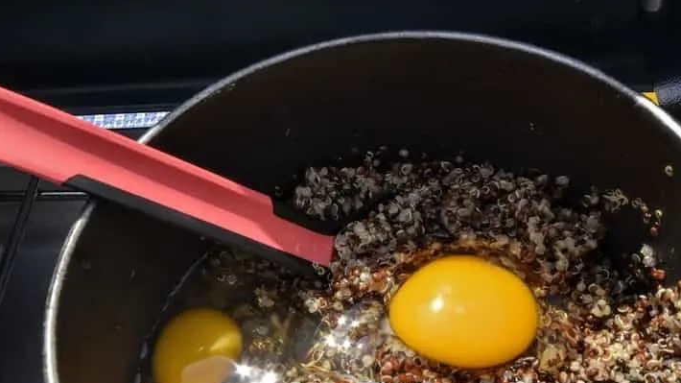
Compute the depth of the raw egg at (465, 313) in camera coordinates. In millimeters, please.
approximately 357 millimeters
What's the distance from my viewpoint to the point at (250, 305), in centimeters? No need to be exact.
approximately 40 centimeters
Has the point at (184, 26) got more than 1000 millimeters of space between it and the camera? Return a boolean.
false
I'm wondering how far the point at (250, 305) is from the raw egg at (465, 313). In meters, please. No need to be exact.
approximately 0.07 meters
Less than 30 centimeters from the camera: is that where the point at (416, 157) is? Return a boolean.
false
